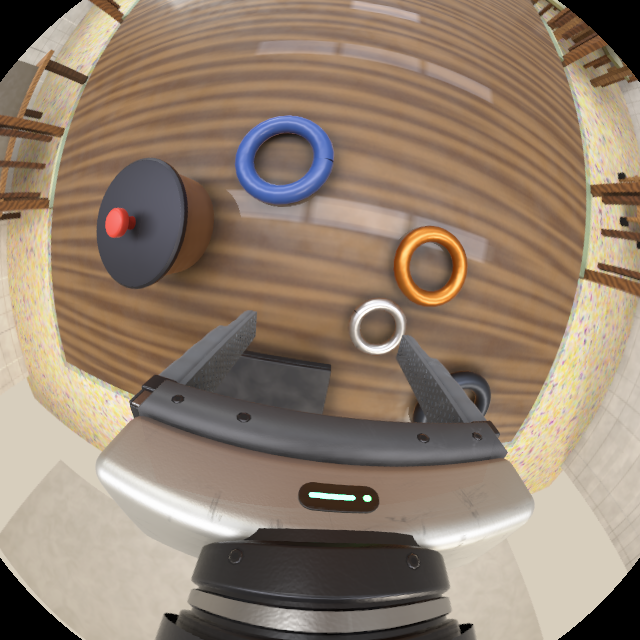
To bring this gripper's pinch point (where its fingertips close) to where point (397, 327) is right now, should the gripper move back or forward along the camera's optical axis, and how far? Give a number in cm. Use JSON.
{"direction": "forward", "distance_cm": 13.4}

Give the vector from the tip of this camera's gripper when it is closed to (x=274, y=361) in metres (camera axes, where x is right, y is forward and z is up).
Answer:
(-0.075, 0.143, -0.048)

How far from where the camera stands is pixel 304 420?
7.1 cm

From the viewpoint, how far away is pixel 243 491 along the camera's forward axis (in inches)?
1.67

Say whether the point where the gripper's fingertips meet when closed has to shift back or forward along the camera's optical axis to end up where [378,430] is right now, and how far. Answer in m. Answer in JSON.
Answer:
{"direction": "back", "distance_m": 0.137}

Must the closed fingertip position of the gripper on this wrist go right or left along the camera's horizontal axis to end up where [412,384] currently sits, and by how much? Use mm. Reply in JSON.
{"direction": "right", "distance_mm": 60}

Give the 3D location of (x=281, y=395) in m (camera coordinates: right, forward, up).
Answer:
(-0.061, 0.366, -0.120)

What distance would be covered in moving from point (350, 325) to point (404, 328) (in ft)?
0.27

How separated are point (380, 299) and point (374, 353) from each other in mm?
82

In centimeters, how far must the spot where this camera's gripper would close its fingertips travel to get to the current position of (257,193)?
21.6

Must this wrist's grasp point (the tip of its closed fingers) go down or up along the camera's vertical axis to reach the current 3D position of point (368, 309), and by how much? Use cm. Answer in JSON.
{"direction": "up", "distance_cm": 2.9}

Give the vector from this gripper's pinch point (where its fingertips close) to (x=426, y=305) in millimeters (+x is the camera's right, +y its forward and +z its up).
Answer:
(146, 116, 35)

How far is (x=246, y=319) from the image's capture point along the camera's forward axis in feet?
0.59

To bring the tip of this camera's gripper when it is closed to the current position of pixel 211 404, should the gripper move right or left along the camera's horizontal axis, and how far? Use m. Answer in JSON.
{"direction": "left", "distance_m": 0.043}

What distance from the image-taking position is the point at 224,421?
0.210 ft

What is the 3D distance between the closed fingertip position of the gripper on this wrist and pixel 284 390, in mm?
194

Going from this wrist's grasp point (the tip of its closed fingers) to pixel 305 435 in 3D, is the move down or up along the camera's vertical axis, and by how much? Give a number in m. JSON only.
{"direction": "down", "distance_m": 0.020}

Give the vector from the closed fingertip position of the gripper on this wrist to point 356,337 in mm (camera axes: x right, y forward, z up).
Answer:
(45, 137, -11)

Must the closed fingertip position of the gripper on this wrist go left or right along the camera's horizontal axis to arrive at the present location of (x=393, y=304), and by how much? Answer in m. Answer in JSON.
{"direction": "right", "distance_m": 0.097}

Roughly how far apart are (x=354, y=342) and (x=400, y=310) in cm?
8.2
